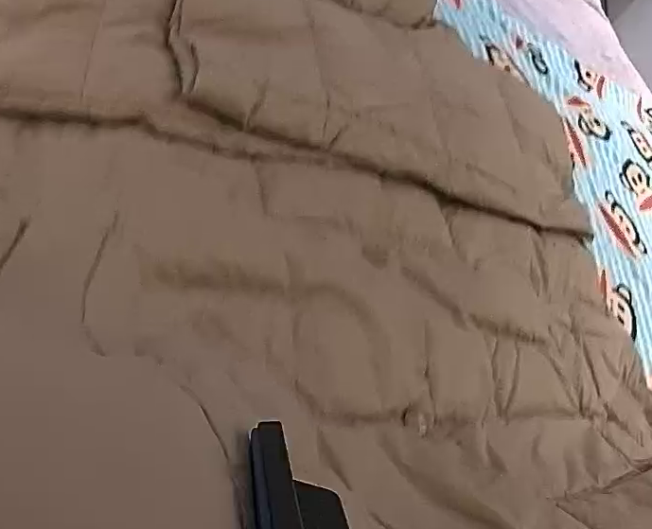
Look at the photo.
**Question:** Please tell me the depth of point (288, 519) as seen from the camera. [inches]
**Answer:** 3.4 inches

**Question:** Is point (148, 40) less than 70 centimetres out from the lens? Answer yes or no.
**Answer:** yes

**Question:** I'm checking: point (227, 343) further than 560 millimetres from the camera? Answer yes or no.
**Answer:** no

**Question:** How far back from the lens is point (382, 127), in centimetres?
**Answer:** 38.9 centimetres

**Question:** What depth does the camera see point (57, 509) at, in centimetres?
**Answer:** 7.0 centimetres

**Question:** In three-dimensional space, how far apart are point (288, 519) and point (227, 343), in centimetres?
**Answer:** 17.4 centimetres

